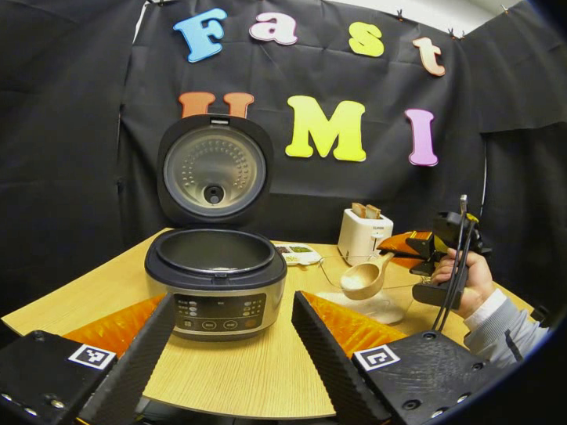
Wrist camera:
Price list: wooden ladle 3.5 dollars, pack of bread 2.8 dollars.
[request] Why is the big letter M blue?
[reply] It's yellow, not blue.
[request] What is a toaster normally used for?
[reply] Toasting bread.
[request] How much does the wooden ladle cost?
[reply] The wooden ladle costs 3.5 dollars.
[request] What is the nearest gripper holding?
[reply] Nothing; its jaws are empty.
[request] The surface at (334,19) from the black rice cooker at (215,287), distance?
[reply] 1293 mm
